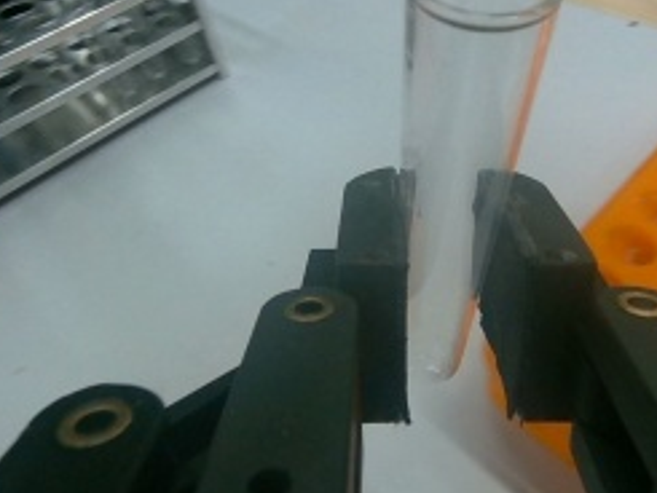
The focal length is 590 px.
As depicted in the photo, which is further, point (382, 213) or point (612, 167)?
point (612, 167)

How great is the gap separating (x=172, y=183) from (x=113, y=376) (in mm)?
114

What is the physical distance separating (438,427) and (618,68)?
0.25m

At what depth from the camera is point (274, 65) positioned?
0.39 metres

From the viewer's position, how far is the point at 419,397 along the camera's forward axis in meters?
0.22

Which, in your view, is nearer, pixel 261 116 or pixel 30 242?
pixel 30 242

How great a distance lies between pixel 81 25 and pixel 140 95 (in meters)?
0.06

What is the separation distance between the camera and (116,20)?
33.3cm

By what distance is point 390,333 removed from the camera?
0.08 metres

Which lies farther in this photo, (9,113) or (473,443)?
(9,113)

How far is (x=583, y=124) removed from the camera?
0.991ft

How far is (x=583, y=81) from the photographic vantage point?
32.6 cm

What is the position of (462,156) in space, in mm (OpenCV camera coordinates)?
(17, -11, 71)

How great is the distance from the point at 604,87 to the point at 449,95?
302 mm

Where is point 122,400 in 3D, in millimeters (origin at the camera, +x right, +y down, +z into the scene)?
(-22, 16, 65)

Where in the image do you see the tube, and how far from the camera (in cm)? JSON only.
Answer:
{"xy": [475, 129], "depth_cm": 6.8}

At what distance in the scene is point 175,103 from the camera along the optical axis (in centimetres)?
37.6

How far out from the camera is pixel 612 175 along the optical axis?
275mm
